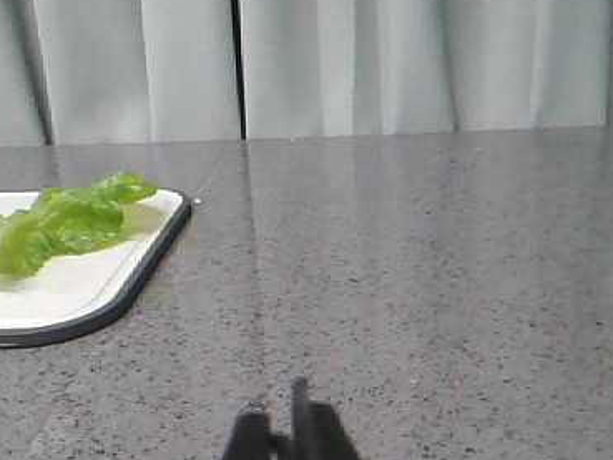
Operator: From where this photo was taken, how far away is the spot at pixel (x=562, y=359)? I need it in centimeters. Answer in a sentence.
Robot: The spot at pixel (x=562, y=359) lies at roughly 35.6 centimeters from the camera.
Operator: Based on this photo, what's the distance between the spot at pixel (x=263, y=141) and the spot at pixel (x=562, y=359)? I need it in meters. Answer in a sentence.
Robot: The direct distance between the spot at pixel (x=263, y=141) and the spot at pixel (x=562, y=359) works out to 0.461 meters.
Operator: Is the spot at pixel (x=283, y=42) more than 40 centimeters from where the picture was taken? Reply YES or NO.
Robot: YES
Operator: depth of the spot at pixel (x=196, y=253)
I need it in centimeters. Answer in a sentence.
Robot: The z-distance from the camera to the spot at pixel (x=196, y=253) is 49.9 centimeters.
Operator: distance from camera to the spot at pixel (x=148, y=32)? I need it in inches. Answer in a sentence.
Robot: In camera coordinates, the spot at pixel (x=148, y=32) has a depth of 29.7 inches.
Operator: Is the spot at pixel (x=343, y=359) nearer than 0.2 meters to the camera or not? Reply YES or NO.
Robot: NO
